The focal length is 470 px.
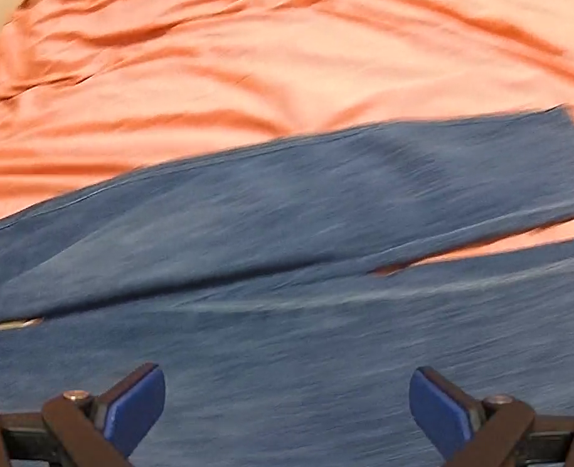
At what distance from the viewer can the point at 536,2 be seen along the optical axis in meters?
0.70

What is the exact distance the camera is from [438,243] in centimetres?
38.3

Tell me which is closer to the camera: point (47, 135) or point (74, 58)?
point (47, 135)

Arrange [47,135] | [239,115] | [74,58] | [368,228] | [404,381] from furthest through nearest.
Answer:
1. [74,58]
2. [47,135]
3. [239,115]
4. [368,228]
5. [404,381]

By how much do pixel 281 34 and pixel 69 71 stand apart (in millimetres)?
504

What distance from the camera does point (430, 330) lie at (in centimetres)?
32.8

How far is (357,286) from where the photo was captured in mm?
375

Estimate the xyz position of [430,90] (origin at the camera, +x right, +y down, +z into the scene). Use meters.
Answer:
(0.178, -0.180, 0.549)

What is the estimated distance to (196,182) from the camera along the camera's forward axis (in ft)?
1.77

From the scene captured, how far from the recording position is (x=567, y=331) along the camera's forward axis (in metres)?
0.29

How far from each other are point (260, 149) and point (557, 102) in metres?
0.37

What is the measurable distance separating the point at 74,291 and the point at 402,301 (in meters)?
0.34

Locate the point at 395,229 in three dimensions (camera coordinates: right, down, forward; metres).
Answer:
(0.097, -0.004, 0.413)

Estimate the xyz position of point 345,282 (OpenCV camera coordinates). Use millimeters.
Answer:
(48, 40, 382)

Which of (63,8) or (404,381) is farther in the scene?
(63,8)

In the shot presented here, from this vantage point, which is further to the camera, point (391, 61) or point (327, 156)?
point (391, 61)

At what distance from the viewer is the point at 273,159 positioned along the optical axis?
53.3 cm

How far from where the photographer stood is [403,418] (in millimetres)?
287

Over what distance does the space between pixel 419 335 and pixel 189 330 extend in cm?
18.9

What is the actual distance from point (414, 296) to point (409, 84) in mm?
327

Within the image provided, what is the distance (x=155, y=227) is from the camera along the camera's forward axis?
1.650 feet

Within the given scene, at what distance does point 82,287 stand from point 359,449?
335 millimetres

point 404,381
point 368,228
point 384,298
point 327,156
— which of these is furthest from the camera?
point 327,156
